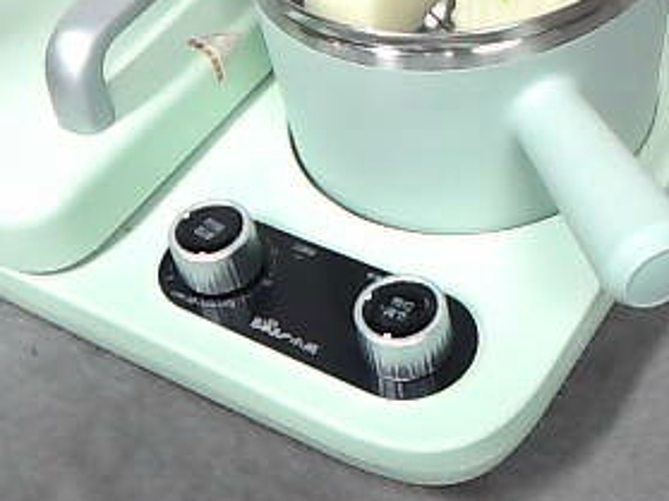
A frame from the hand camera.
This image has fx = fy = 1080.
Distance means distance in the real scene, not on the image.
The estimated distance from the spot at pixel x=514, y=58 to the spot at pixel x=358, y=296 is 0.10 metres.
The depth of the black control strip @ x=300, y=332 is 0.39 metres.
The black control strip @ x=300, y=332 lies at a distance from the spot at pixel x=94, y=466 of about 0.11 metres.
In terms of distance to the camera, between the spot at pixel x=94, y=466 and the spot at pixel x=514, y=58 the larger belongs to the spot at pixel x=94, y=466.
The spot at pixel x=459, y=456 lies at roughly 0.36 metres from the camera.
